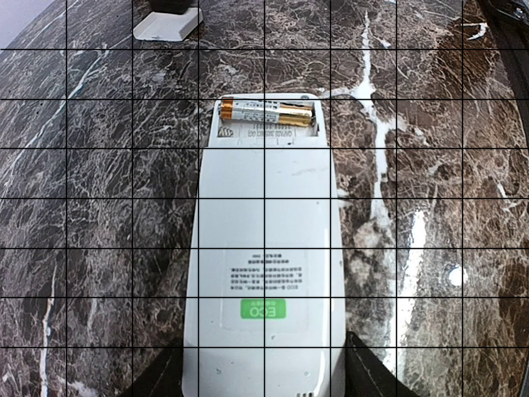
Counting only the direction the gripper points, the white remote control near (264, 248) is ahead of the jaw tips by 2 cm.
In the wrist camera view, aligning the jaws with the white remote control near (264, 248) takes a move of 0 cm to the left and 3 cm up.
